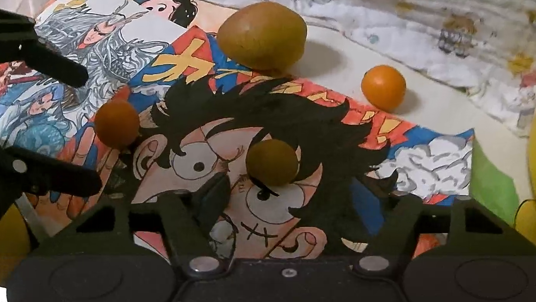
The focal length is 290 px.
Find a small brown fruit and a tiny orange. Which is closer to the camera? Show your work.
Small brown fruit: pixel (272, 161), depth: about 15.8 cm
Tiny orange: pixel (383, 87), depth: about 20.5 cm
Depths: 15.8 < 20.5
Closer to the camera: small brown fruit
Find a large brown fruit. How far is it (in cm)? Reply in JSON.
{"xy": [263, 41], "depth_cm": 20.6}
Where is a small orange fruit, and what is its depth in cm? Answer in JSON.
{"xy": [116, 123], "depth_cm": 16.2}
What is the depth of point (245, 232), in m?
0.149
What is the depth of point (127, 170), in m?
0.167
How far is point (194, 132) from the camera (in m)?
0.191
